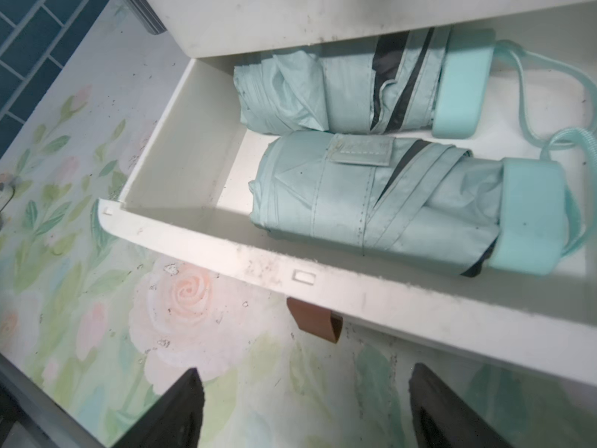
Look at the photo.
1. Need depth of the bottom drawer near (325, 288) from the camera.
8.9 centimetres
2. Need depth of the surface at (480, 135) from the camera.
16.4 centimetres
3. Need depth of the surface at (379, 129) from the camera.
17.1 centimetres
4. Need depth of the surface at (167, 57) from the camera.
34.3 centimetres
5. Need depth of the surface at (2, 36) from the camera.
43.2 centimetres
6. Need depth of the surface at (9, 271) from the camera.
28.4 centimetres
